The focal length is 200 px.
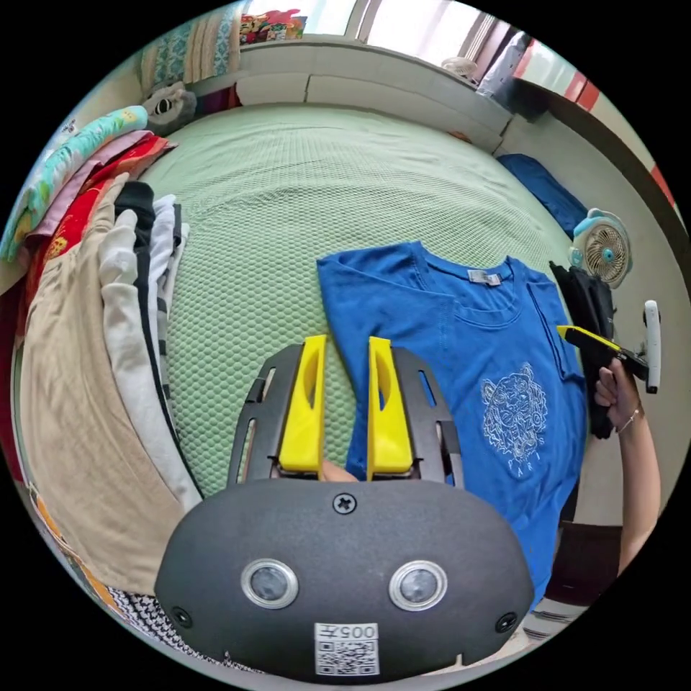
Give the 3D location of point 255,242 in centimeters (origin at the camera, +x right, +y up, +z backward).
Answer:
(-10.5, 11.9, -19.0)

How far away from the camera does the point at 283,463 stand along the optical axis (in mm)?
62

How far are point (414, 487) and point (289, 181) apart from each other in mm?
362

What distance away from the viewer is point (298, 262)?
0.628 feet

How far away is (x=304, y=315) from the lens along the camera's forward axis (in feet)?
0.579

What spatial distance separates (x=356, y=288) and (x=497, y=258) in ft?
0.890

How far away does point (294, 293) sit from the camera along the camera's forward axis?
0.595 ft

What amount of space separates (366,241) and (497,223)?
351 mm

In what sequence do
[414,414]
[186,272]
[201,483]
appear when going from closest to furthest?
[414,414] → [201,483] → [186,272]

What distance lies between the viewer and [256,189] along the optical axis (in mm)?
216

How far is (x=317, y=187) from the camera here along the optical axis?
234 millimetres

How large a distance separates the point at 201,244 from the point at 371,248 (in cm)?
19.9

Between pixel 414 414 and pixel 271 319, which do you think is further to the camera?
pixel 271 319

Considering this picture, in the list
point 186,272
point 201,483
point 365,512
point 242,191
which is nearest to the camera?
point 365,512

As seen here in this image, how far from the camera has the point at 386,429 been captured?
74 millimetres

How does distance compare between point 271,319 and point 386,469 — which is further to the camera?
point 271,319

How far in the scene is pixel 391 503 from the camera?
0.151 feet

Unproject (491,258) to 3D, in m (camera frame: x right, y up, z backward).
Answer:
(0.232, 0.150, -0.264)

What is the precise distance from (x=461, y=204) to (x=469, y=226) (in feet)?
0.235

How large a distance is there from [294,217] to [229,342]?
169 millimetres

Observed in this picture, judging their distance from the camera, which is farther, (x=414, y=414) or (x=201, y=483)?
(x=201, y=483)

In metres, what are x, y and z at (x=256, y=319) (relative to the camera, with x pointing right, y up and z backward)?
(-0.083, 0.028, -0.167)

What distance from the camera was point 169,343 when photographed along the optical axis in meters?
0.144
